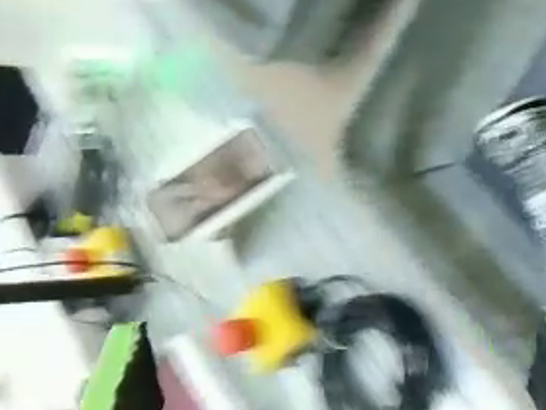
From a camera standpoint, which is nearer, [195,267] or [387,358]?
[387,358]

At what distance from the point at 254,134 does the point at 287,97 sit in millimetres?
220

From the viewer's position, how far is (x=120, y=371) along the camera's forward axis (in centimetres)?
12.6

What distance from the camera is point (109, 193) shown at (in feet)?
3.424

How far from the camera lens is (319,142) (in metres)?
0.546

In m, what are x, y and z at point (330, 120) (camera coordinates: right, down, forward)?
(0.044, -0.064, 0.534)

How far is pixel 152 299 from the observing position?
3.221ft

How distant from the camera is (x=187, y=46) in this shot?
893 millimetres

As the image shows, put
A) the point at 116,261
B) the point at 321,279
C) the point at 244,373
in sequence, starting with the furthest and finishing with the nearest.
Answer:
1. the point at 116,261
2. the point at 244,373
3. the point at 321,279

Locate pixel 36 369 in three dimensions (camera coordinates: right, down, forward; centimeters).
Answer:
(-38.0, 26.8, 107.9)

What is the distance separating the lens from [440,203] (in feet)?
1.461

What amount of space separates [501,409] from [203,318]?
42.8 centimetres

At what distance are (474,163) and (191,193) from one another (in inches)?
15.97

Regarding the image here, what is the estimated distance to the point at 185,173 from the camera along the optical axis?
2.585 feet

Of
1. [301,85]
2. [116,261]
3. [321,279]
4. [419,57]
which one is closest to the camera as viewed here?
[419,57]

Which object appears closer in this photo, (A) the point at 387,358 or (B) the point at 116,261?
(A) the point at 387,358

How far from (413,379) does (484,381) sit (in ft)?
0.208

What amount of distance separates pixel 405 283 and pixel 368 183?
272mm

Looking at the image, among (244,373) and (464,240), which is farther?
(244,373)

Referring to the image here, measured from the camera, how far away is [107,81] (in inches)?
38.96

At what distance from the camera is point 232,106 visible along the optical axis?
0.835m

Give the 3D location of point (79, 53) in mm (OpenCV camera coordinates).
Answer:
(-272, -205, 946)

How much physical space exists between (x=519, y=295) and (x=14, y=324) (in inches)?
36.94
